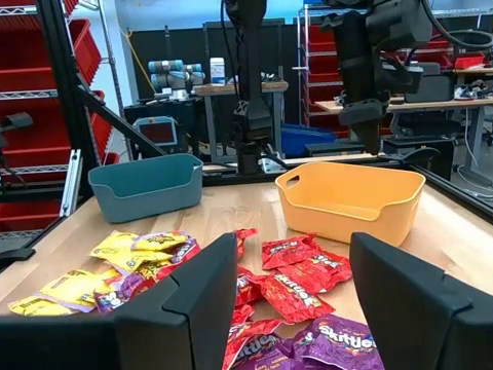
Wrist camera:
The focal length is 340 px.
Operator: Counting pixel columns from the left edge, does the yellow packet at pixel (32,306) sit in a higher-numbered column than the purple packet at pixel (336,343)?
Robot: no
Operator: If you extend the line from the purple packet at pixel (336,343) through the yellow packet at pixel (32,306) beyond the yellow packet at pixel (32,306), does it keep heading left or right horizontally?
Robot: left
